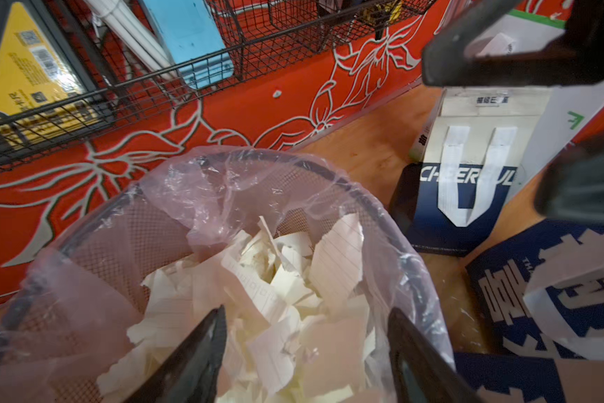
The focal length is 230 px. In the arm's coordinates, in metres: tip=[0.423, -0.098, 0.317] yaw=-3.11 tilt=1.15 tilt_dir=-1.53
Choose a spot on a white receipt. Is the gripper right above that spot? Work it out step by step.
White receipt: pixel (335, 275)
Where the gripper would land: (309, 349)
Offset right in the image ≈ 0.020 m
Offset up in the image ≈ 0.044 m
Image right, in the arm's axes = (cos(yaw), sin(yaw)) = (cos(-3.11), sin(-3.11)) = (-1.000, -0.032)
Image up, in the arm's axes = (-sin(yaw), cos(yaw)) = (0.032, -1.000)
Move = offset right × image right + offset up × image up = 0.020 × (-1.000, -0.032) + 0.044 × (0.032, -1.000) = (-0.019, -0.045) m
Target = tip + move = (0.423, -0.098) + (-0.019, -0.045) = (0.404, -0.143) m
Length of the move = √((-0.019)² + (-0.045)²) = 0.049 m
Lined up (within 0.02 m)? 0.049 ≥ 0.02, so no
